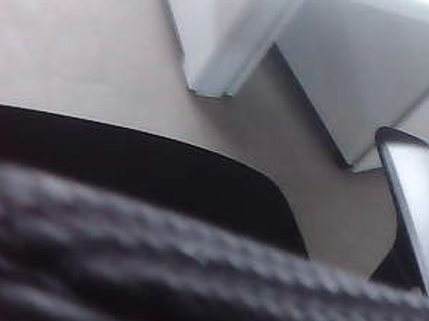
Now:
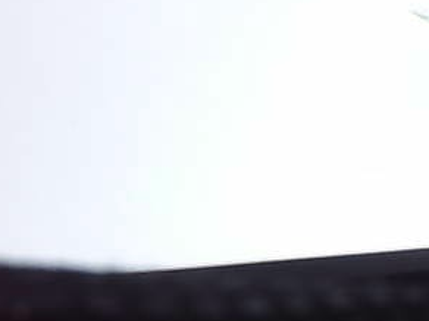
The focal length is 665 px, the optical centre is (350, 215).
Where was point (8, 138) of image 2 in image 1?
out of view
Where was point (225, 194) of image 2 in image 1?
out of view
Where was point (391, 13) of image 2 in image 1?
out of view
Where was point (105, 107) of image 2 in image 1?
out of view
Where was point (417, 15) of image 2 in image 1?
out of view
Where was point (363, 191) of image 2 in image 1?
out of view
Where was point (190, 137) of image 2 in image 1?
out of view
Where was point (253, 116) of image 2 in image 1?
out of view
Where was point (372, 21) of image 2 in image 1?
out of view
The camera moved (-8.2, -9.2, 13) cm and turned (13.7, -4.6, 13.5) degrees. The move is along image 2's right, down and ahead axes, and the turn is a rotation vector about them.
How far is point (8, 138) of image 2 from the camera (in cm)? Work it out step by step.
Same point in image 1: out of view, so can't triangulate
Depth by eye ≈ 40.1 cm
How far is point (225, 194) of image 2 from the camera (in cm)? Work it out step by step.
Same point in image 1: out of view, so can't triangulate
Depth by eye ≈ 44.3 cm
